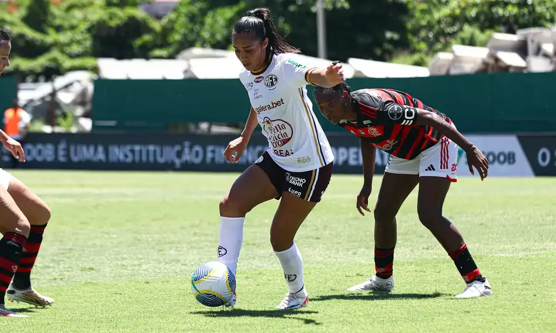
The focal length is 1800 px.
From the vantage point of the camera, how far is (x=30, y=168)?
5362cm

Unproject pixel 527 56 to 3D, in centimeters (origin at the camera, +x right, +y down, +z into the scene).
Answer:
(802, -354, 5781)

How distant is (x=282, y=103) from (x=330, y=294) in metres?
2.40

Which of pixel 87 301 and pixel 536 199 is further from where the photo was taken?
pixel 536 199

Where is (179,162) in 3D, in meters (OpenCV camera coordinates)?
(-2.77, -0.12, 50.91)

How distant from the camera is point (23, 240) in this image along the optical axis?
1255 cm

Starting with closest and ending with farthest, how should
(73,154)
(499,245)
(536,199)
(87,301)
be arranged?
(87,301) < (499,245) < (536,199) < (73,154)

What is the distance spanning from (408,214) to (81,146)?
91.8 feet

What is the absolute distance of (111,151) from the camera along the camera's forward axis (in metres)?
52.6

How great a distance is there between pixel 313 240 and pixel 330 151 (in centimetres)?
814

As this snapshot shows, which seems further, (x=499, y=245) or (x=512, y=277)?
(x=499, y=245)

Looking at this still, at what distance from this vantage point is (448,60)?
189 ft

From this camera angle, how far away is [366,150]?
14.5 metres

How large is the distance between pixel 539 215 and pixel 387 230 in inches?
418

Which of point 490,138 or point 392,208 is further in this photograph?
point 490,138

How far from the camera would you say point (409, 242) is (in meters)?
20.4

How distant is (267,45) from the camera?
1255 cm

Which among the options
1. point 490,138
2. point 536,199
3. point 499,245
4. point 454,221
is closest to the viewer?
point 499,245

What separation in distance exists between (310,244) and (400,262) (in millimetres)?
3157

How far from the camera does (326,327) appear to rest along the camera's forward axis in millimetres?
11367

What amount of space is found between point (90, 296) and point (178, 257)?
4.62 m

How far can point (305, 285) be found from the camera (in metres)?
15.3

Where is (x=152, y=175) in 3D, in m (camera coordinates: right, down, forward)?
(-3.36, 0.23, 48.25)
